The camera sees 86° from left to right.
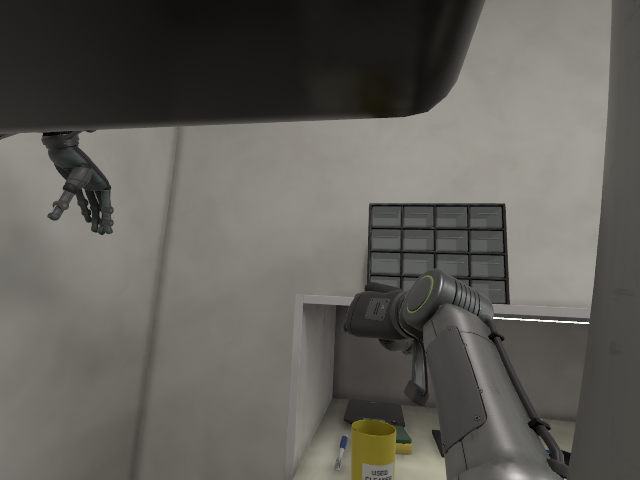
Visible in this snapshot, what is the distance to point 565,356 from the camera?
1.13 metres

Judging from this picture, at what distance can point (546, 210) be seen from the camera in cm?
123.4

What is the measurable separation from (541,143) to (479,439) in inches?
53.73

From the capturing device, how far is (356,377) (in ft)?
4.03

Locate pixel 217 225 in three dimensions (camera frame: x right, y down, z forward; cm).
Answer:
(-42.8, -6.1, 143.8)

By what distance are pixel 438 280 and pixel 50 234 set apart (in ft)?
3.48

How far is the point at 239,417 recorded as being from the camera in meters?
1.28

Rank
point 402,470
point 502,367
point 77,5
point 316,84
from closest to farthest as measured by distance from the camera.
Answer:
1. point 77,5
2. point 316,84
3. point 502,367
4. point 402,470

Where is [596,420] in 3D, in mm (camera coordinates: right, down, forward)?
(71, 46, 88)

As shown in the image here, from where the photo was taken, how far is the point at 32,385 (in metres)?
0.92

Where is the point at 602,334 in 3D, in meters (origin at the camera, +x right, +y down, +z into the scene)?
(0.072, 0.024, 0.088)

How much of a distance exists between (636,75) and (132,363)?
152.7cm

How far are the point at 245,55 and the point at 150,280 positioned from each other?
1.48 meters

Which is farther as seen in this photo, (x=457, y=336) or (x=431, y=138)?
(x=431, y=138)

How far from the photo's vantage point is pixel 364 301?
0.53 m

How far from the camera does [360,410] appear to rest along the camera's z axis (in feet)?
3.42

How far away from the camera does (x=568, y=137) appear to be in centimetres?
126.6

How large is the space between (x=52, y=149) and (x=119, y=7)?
33.16 inches

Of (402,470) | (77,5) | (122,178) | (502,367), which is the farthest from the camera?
(122,178)

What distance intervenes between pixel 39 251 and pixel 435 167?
1306 millimetres

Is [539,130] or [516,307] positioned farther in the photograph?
[539,130]

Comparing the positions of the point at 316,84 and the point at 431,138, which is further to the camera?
the point at 431,138

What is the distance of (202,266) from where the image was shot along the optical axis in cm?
141.6
